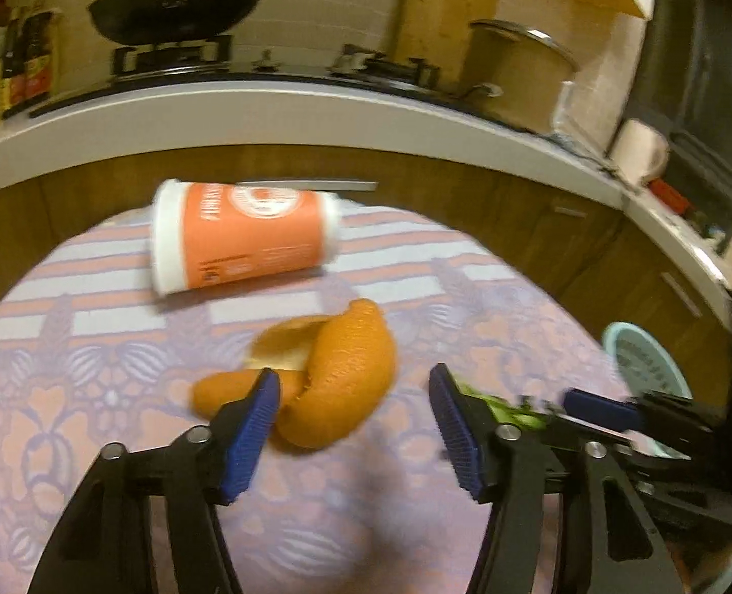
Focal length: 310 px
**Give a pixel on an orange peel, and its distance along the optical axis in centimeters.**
(342, 365), 12.5 centimeters

